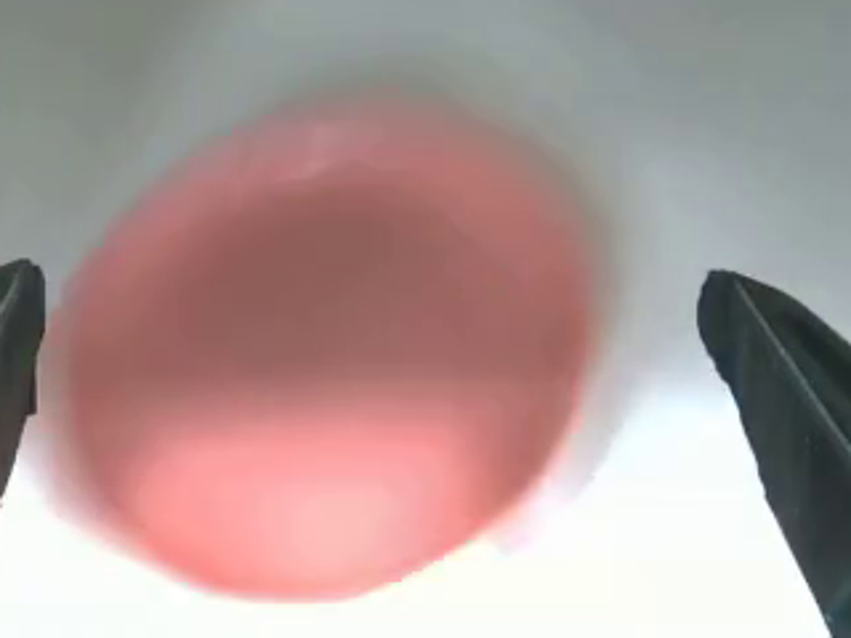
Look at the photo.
The width of the plate is 19.3 centimeters.
The camera sees the plate at a depth of 29.5 centimeters.
